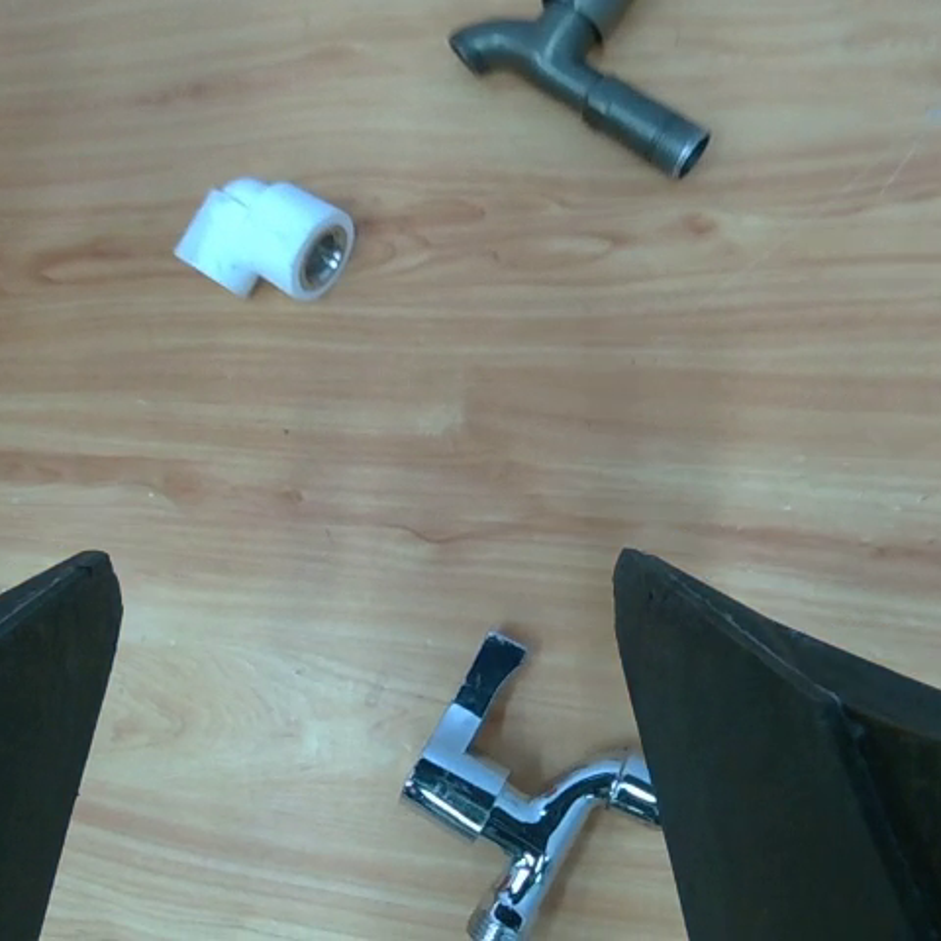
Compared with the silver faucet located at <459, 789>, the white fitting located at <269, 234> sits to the left in the photo.
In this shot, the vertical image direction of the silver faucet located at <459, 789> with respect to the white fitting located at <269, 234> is down.
